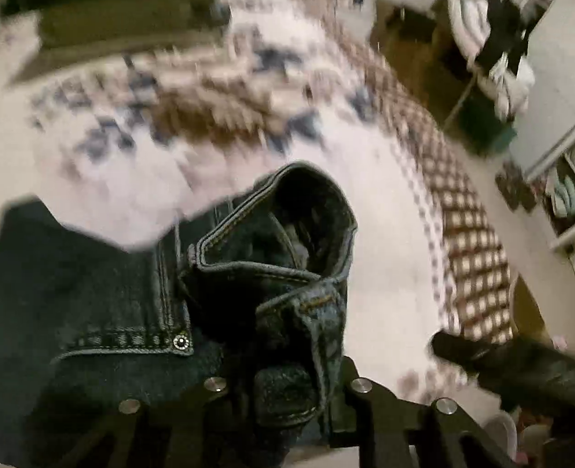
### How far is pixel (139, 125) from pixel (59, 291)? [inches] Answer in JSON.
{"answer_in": 6.8}

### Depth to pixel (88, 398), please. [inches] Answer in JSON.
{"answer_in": 4.4}

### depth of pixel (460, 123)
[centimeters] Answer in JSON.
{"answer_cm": 177.7}

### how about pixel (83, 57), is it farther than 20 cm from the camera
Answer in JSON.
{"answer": true}

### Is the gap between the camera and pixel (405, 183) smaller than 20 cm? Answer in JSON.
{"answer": false}

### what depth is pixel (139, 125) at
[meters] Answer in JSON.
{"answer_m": 0.237}

